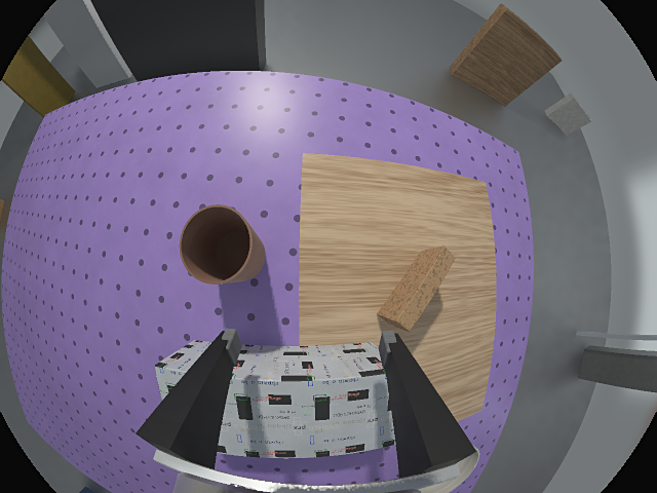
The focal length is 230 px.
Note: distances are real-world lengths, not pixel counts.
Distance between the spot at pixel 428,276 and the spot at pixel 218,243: 8 in
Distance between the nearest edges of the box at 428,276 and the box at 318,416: 1 in
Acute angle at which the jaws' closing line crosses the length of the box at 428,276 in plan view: 50 degrees
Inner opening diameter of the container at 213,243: 2 in
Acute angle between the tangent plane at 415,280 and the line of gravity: 0 degrees
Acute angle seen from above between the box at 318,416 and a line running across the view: 0 degrees
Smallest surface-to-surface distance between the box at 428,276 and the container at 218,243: 5 in
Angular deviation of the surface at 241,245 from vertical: 90 degrees
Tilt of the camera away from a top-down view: 12 degrees
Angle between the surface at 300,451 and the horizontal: 0 degrees
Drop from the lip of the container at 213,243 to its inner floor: 3 in
